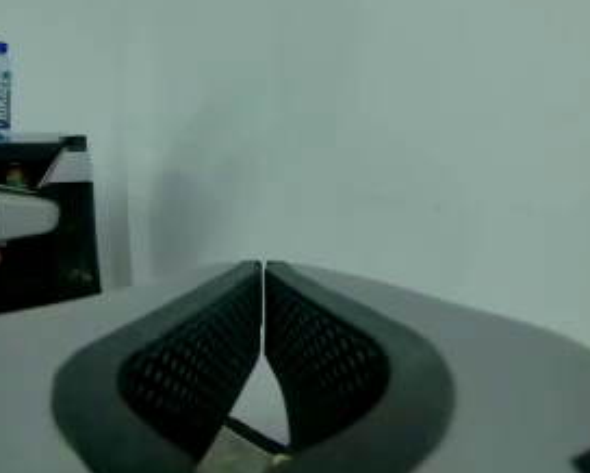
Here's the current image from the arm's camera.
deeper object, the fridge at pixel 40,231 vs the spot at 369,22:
The spot at 369,22.
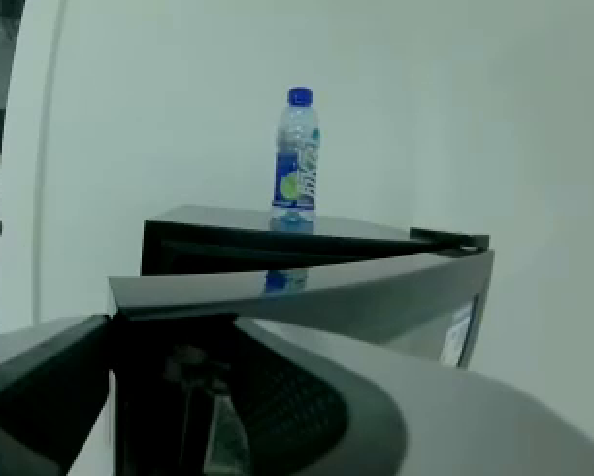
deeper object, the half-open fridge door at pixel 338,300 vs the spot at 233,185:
The spot at 233,185.
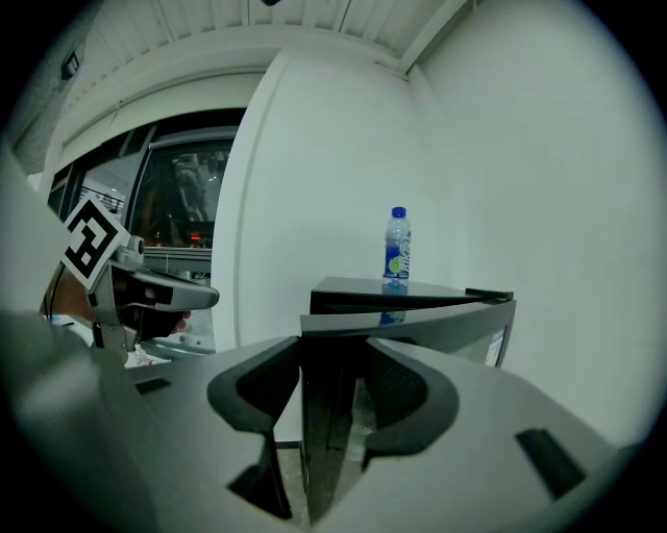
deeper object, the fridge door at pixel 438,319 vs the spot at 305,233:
The spot at 305,233.
